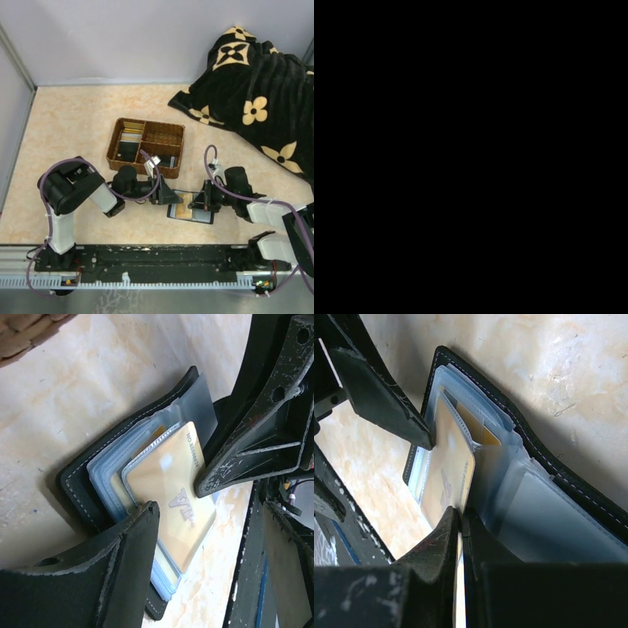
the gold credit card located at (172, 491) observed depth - 7 inches
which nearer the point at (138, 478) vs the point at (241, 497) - The point at (138, 478)
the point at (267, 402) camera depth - 6 inches
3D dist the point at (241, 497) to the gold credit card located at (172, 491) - 6 inches
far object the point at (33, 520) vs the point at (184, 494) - The point at (184, 494)
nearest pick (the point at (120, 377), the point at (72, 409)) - The point at (72, 409)
